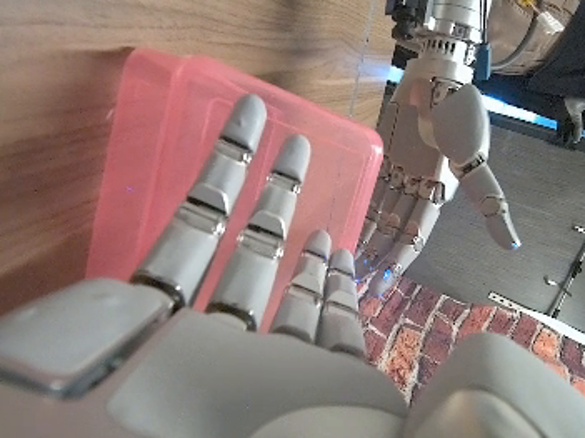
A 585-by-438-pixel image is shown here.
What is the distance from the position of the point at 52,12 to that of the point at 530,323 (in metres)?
1.176

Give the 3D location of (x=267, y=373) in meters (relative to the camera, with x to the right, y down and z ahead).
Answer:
(-0.004, 0.026, 0.066)

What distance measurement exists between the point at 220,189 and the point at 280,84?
27.5cm

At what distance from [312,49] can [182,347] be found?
394 millimetres

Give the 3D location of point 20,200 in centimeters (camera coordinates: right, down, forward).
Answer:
(-11.9, -0.6, 18.2)

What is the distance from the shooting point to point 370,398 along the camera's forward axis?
65 mm

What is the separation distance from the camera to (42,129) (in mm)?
182

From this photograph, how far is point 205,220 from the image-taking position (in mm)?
109

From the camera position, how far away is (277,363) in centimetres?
6.8

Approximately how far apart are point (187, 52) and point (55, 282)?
5.69 inches

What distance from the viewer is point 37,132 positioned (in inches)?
7.11

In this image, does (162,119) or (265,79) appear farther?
(265,79)

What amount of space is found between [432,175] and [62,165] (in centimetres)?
25.4

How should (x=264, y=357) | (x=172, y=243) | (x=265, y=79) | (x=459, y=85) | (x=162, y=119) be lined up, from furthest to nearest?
(x=265, y=79) → (x=459, y=85) → (x=162, y=119) → (x=172, y=243) → (x=264, y=357)

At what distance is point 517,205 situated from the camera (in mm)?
1790

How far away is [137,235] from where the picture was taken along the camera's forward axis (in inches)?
7.47

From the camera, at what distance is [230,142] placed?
0.127m

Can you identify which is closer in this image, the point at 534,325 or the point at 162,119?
the point at 162,119

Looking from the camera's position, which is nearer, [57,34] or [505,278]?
[57,34]

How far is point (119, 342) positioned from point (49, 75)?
0.506 feet

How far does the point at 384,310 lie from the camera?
3.137 ft

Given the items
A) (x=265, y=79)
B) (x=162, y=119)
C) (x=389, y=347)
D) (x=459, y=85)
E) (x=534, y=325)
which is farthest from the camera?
(x=534, y=325)

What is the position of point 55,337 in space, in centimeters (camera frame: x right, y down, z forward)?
(-3.7, 1.8, 6.3)
